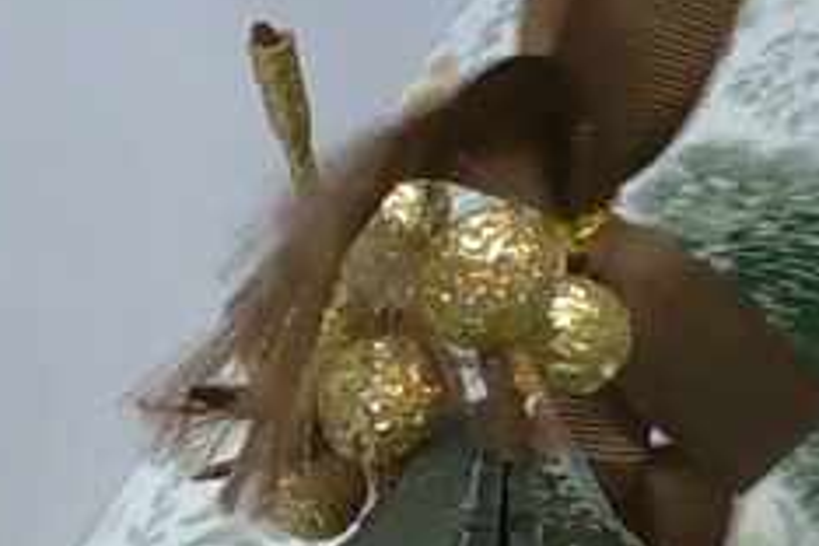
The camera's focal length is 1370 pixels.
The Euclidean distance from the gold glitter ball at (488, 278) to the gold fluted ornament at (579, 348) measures 1.4cm.
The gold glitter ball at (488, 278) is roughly 1.2cm across.
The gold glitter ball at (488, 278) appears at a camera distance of 12.8cm.
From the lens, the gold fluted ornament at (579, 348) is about 13.6cm away.
